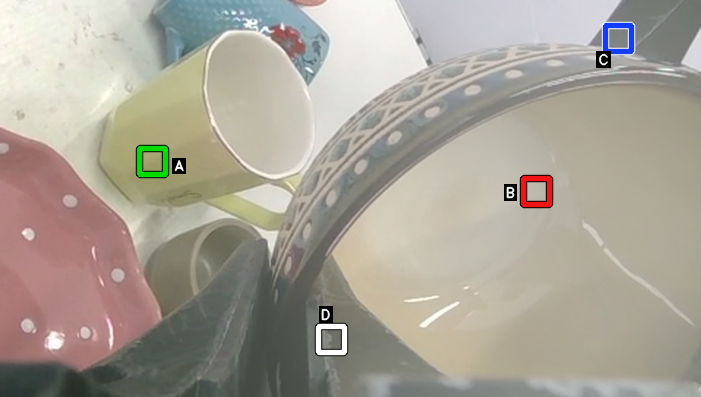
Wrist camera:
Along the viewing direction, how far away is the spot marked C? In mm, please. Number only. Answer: 199
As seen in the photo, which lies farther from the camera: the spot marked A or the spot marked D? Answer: spot marked A
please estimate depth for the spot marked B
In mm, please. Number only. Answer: 159
